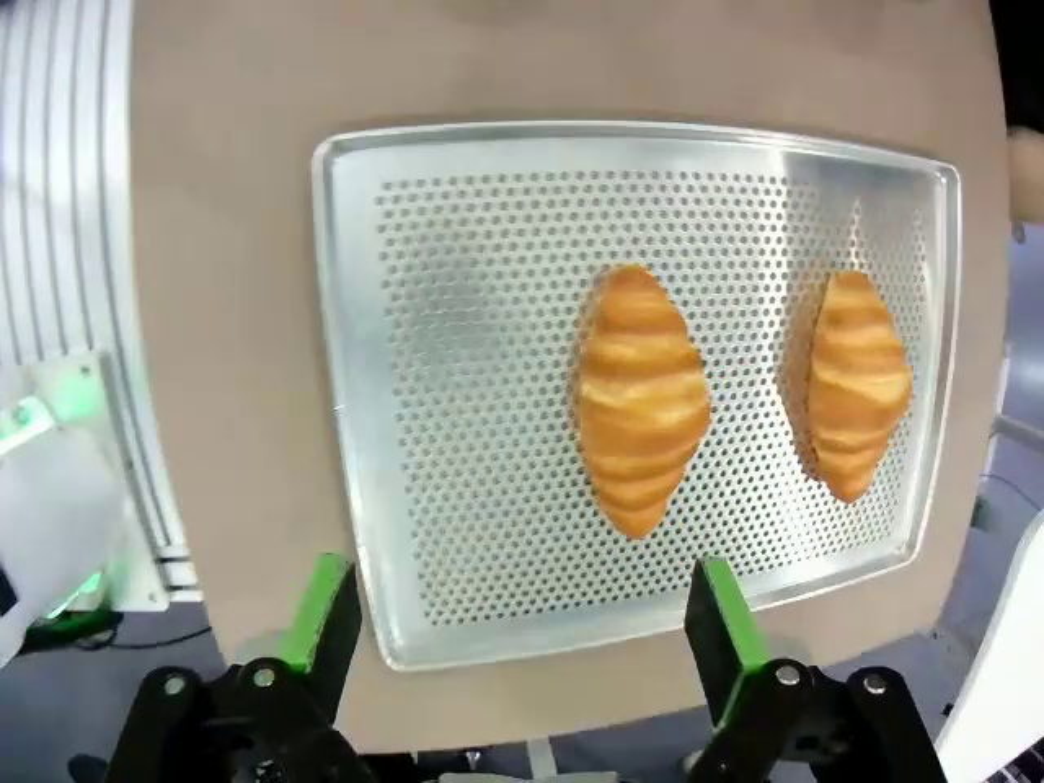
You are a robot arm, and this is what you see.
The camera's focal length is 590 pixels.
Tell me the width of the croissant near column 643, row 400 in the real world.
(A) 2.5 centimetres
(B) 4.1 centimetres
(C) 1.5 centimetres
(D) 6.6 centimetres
(D) 6.6 centimetres
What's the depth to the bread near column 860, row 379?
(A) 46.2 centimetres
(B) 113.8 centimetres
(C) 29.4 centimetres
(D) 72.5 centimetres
(C) 29.4 centimetres
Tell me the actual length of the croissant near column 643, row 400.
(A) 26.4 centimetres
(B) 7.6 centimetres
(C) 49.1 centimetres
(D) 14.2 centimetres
(D) 14.2 centimetres
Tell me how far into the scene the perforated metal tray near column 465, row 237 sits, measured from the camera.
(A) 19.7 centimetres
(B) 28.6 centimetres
(B) 28.6 centimetres
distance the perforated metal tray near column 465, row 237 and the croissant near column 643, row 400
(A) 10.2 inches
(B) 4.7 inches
(B) 4.7 inches
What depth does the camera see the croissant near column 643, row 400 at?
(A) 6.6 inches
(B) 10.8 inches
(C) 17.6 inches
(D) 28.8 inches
(B) 10.8 inches
